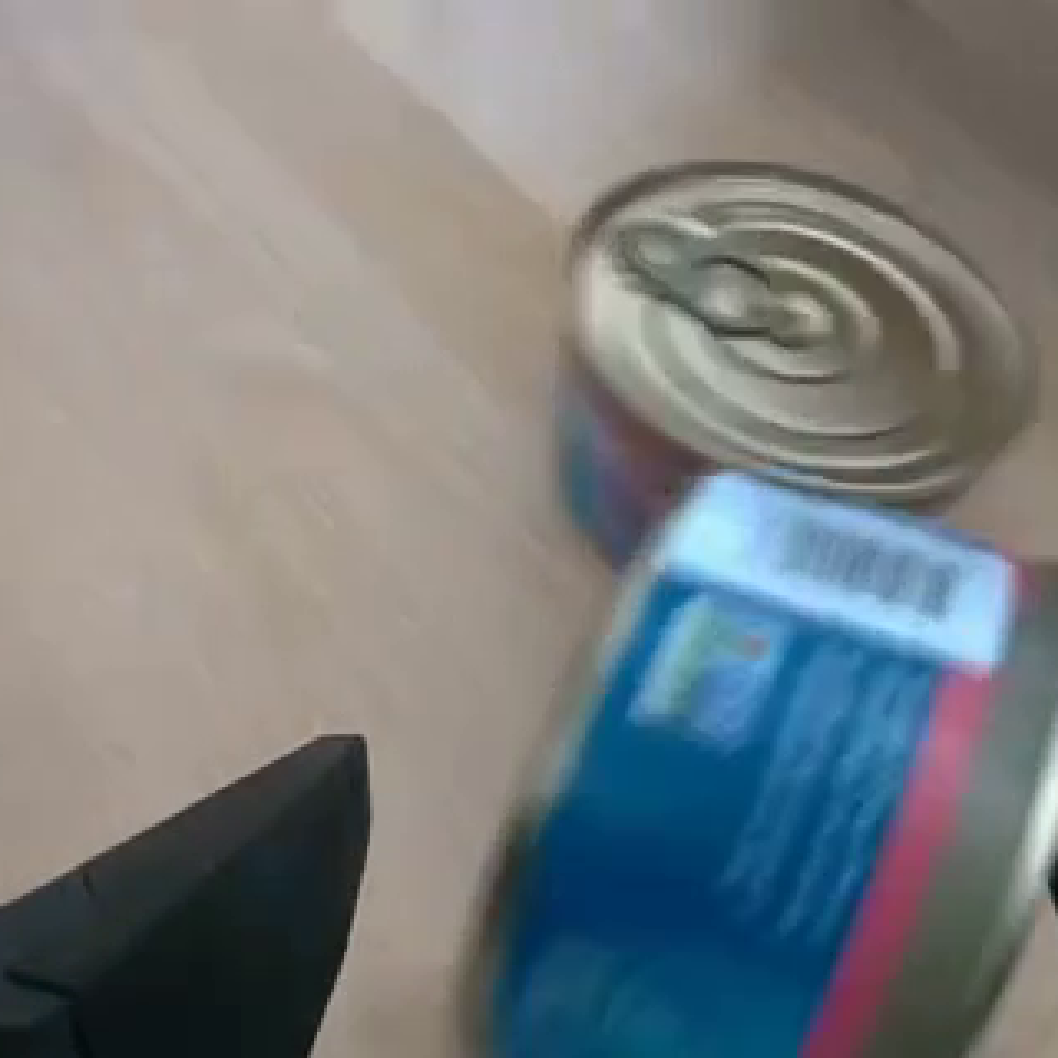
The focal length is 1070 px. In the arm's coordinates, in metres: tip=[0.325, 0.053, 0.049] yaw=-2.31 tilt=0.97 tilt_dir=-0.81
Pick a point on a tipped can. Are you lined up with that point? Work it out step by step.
Tipped can: pixel (795, 828)
Spot straight below the gripper: (719, 783)
Error right in the image ≈ 0.004 m
Error up in the image ≈ -0.010 m
Image right, in the arm's axes = (cos(yaw), sin(yaw)) = (cos(-2.31), sin(-2.31)) = (-0.674, -0.739)
Image up, in the arm's axes = (-sin(yaw), cos(yaw)) = (0.739, -0.674)
Move = error right × image right + error up × image up = 0.004 × (-0.674, -0.739) + (-0.010) × (0.739, -0.674) = (-0.010, 0.004) m
Target = tip + move = (0.325, 0.053) + (-0.010, 0.004) = (0.315, 0.057) m
Length of the move = √((-0.010)² + 0.004²) = 0.011 m
Lined up (within 0.02 m)? 0.011 < 0.02, so yes
